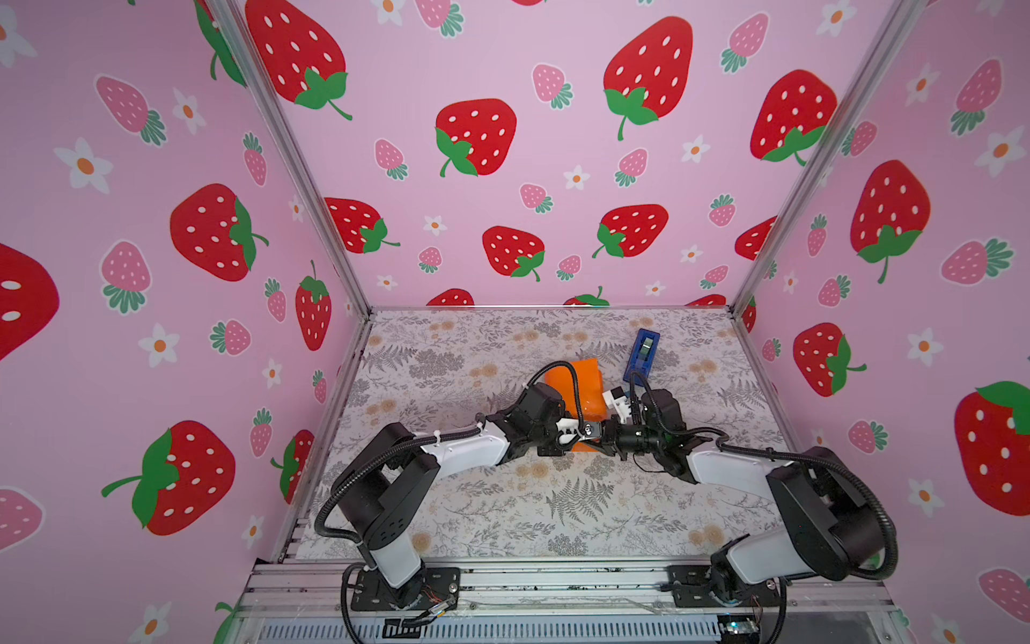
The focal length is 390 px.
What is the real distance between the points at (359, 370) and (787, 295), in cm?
117.7
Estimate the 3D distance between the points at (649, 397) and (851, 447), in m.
0.491
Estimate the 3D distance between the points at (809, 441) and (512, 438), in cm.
78.4
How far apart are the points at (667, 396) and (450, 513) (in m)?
0.521
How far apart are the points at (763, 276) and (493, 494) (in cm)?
97.8
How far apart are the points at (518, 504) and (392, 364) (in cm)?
52.9
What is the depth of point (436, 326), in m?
1.196
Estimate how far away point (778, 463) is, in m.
0.510
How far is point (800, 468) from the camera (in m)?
0.506
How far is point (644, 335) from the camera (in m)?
1.088
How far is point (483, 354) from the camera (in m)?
1.134
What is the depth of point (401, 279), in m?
1.190
